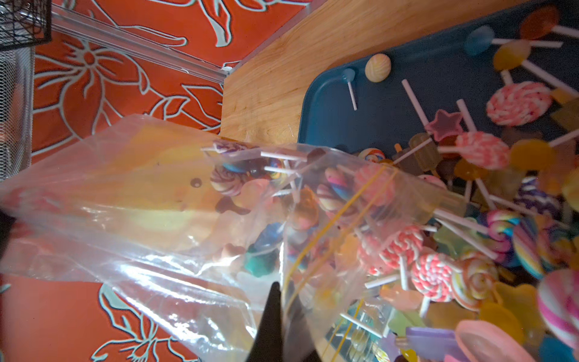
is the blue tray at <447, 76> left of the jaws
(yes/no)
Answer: No.
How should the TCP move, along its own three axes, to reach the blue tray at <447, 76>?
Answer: Right: 11.9 cm / up: 8.3 cm / forward: 10.2 cm.
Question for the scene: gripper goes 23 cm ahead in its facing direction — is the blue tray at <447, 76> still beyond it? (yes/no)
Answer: No.
